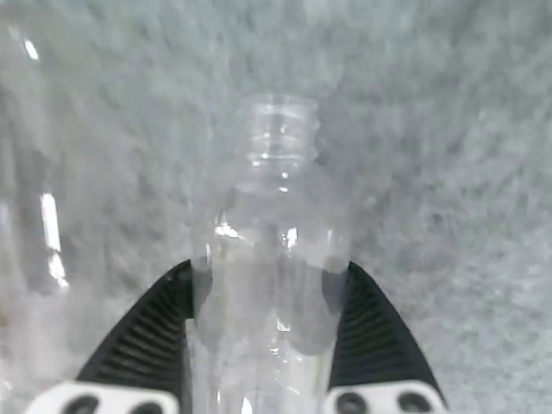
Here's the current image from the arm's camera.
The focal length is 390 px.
how much behind point (441, 97) is point (2, 354)
Roughly is fine.
Approx. 0.04 metres
how much behind point (296, 40) is point (139, 203)
Roughly is fine.
Approx. 0.02 metres
Can you measure point (297, 155) to point (2, 354)? Roughly is fine.
Approx. 0.14 metres
